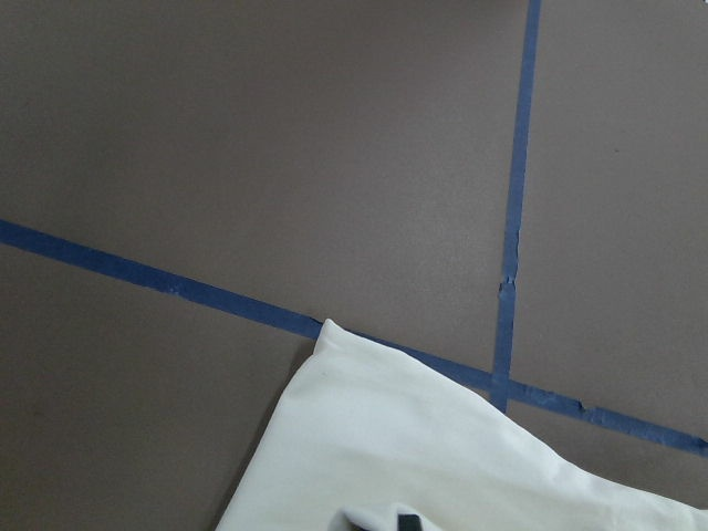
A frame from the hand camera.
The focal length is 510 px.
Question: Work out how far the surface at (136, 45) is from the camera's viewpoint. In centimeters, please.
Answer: 27.9

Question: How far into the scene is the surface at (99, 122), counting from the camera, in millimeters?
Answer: 257

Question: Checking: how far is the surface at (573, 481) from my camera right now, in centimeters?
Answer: 23.7

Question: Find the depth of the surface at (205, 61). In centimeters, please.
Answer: 28.7

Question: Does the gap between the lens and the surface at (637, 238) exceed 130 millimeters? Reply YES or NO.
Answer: YES

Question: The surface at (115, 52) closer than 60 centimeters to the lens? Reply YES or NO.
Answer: YES

